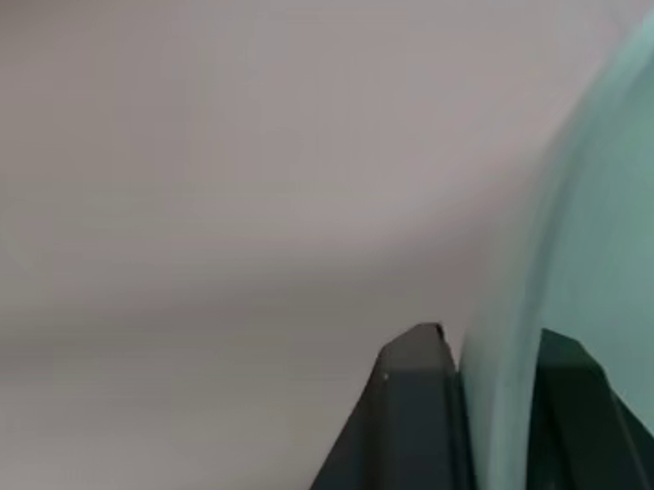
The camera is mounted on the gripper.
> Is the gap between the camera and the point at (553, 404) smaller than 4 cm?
no
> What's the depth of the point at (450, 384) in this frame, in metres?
about 0.070 m
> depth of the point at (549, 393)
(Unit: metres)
about 0.066 m
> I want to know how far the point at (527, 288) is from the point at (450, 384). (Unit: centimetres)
about 1.2 cm
